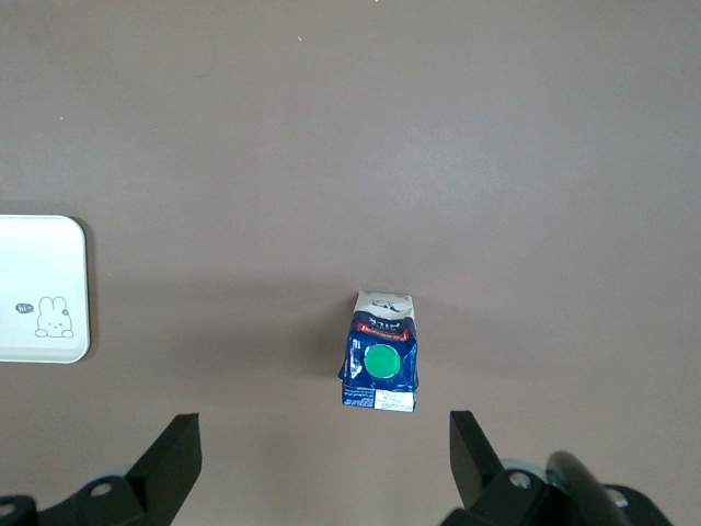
How far to the side of the end effector does the green cap lie?
(A) right: 42 millimeters
(B) left: 42 millimeters
-> (A)
Would the gripper still be short of the green cap after advancing 100 millimeters in the direction it points?
(A) No
(B) Yes
-> (B)
